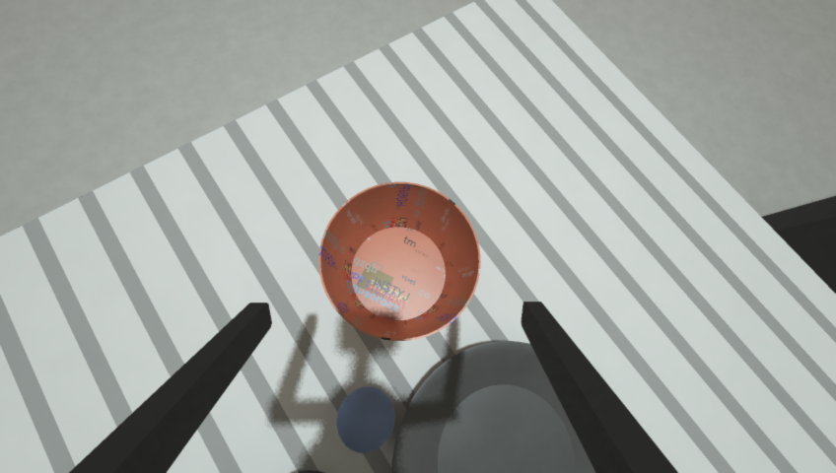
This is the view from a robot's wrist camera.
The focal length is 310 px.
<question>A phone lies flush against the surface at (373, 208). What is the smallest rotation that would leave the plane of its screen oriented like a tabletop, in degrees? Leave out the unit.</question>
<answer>81</answer>
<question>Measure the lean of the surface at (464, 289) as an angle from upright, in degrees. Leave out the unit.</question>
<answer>6</answer>
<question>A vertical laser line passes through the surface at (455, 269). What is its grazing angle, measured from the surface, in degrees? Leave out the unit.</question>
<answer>12</answer>
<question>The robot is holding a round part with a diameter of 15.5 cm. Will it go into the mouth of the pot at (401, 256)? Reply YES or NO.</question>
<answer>NO</answer>
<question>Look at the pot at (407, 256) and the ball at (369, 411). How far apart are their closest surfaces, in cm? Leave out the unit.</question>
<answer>4.4</answer>
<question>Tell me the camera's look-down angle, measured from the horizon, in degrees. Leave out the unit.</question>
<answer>74</answer>
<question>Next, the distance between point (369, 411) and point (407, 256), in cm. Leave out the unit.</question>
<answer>12.7</answer>
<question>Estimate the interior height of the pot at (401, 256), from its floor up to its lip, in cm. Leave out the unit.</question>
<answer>7.1</answer>
